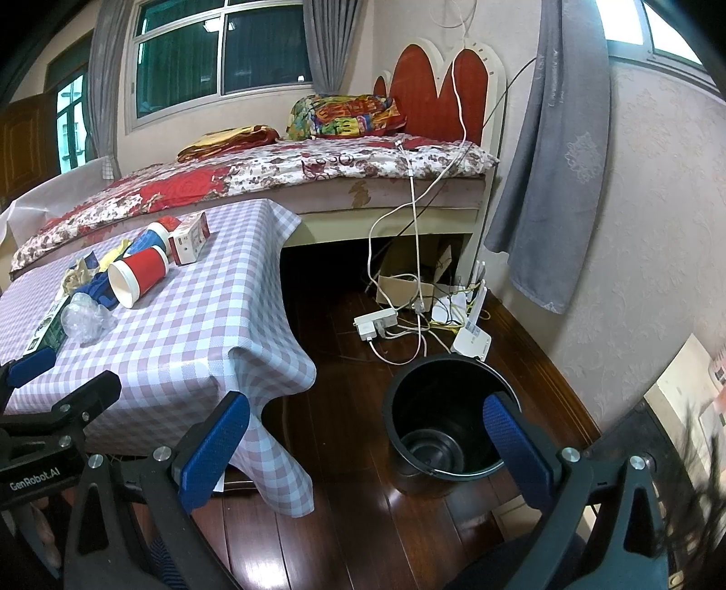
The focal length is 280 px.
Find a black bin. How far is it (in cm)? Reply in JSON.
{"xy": [442, 445], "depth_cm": 57.7}
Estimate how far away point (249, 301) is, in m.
0.300
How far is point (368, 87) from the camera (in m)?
1.701
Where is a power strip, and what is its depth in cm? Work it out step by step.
Pixel: (366, 324)
Opposite edges: (357, 330), (397, 318)
Size in pixels = √((397 - 357)² + (330 - 318)²) = 42 px
Physical size ≈ 13.1 cm
Distance from the camera = focal length · physical size / size in pixels = 280 · 13.1 / 42 = 87.3 cm
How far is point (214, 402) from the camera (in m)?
0.241
